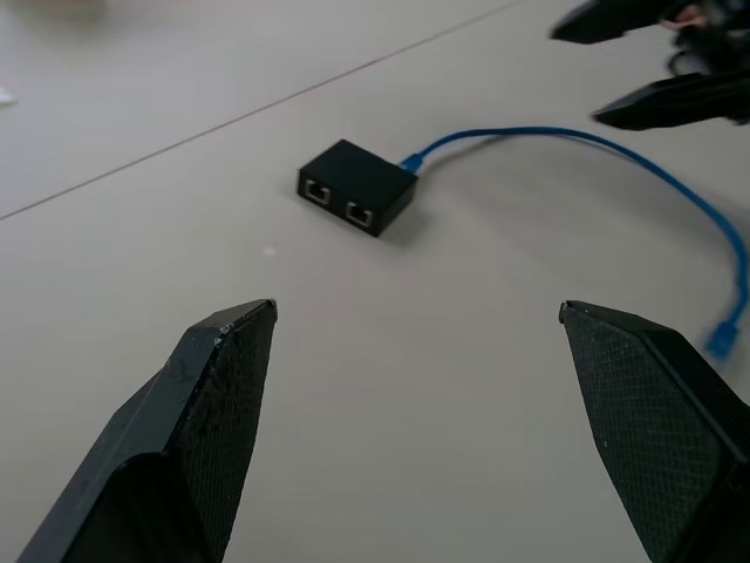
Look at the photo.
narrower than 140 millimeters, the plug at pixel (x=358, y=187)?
yes
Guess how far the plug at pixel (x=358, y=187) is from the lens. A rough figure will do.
~25 centimeters
